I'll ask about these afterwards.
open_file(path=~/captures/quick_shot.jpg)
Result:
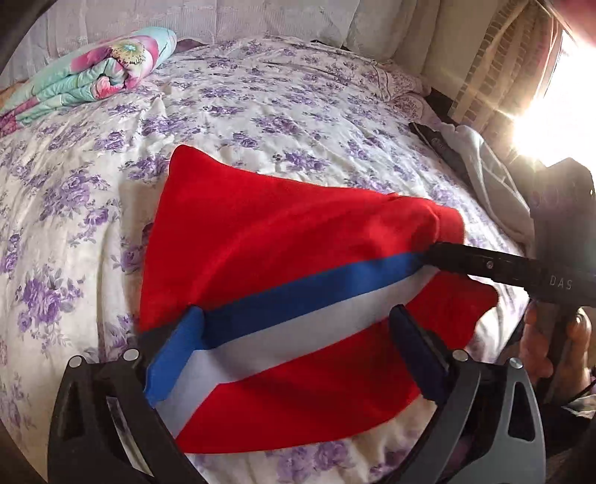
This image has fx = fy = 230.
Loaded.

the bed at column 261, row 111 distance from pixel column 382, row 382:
0.358 m.
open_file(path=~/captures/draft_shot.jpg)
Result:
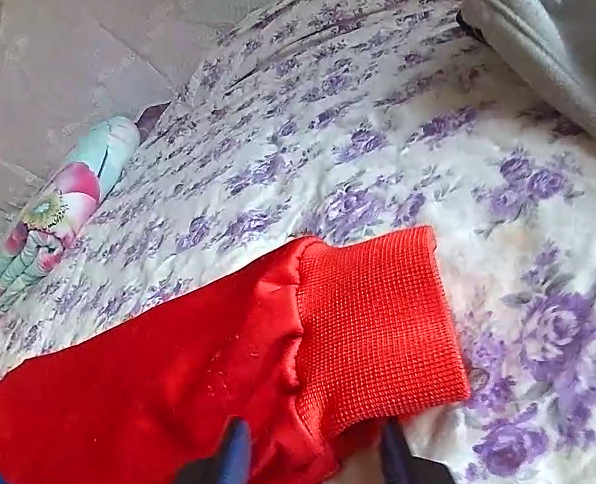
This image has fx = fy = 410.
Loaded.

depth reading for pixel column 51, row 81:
0.842 m.
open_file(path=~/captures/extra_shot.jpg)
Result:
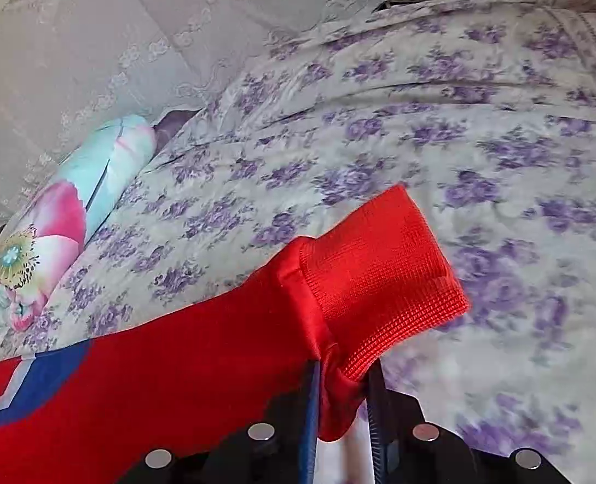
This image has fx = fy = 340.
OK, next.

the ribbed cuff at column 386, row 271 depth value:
0.127 m.
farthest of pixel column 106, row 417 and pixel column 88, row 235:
Pixel column 88, row 235.
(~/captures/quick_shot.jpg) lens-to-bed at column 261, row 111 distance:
0.304 m.
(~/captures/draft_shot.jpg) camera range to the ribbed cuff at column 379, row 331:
0.126 m.
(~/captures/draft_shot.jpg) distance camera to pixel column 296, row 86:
0.551 m.
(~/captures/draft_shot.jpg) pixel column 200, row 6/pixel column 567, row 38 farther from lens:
Pixel column 200, row 6.
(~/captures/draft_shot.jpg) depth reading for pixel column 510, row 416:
0.098 m.
